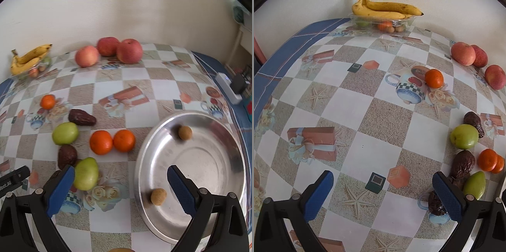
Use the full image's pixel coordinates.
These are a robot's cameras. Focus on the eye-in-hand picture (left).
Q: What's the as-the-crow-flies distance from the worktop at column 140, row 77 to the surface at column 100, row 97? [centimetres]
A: about 10.8 cm
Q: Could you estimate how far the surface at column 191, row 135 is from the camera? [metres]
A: about 0.191 m
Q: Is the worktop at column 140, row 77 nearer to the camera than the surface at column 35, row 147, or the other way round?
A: the surface at column 35, row 147
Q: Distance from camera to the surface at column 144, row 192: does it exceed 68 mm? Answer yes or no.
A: yes
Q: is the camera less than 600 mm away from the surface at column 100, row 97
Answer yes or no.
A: yes
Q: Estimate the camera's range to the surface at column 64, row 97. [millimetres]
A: about 258 mm
